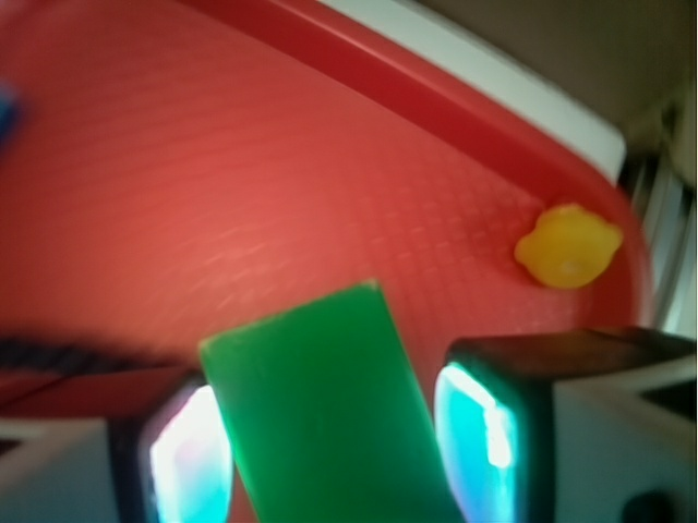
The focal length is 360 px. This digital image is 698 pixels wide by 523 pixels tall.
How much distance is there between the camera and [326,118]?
0.158 meters

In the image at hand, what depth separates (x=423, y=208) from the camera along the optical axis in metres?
0.158

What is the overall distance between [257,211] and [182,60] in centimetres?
7.7

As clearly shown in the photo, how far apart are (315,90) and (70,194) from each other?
0.372 ft

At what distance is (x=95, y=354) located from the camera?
0.136m

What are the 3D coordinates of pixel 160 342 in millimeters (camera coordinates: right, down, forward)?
(-67, 30, 140)

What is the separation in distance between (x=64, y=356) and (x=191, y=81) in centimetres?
12.6

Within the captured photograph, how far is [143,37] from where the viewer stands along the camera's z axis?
0.153 meters

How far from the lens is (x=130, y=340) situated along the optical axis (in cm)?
13.9

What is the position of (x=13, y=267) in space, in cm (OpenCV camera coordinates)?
(-13.0, 0.0, 13.6)

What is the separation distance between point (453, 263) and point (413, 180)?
0.040 metres

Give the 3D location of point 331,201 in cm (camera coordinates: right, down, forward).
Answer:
(0.0, -2.8, 15.4)

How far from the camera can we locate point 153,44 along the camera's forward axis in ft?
0.502

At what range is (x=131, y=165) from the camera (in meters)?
0.146

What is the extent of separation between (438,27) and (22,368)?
23.9cm

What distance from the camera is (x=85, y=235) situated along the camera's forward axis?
14.1cm

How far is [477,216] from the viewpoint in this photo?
0.522 feet
